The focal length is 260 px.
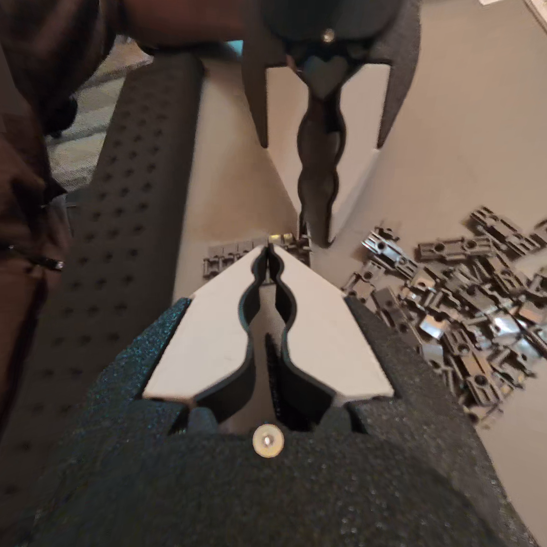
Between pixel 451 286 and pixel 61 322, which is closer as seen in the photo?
pixel 451 286

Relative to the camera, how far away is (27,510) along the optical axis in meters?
0.146

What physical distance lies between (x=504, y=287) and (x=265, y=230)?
15.3 cm

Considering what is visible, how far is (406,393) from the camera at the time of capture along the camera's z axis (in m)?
0.064

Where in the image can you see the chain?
[226,255]

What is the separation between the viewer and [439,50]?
23.6 centimetres

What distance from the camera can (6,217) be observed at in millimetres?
254

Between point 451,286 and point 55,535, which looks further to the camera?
point 451,286

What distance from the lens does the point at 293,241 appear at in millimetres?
197

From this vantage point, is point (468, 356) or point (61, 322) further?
point (61, 322)

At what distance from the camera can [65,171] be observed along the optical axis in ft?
4.820

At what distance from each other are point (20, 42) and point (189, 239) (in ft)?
0.878

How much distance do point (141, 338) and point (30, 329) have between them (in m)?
0.268

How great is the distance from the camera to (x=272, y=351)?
0.170 metres

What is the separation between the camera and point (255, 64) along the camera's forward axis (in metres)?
0.147

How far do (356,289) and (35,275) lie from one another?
0.319m

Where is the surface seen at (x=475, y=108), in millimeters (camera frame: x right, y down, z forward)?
(157, -129, 205)

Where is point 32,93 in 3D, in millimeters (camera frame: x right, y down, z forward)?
(-266, -198, 285)
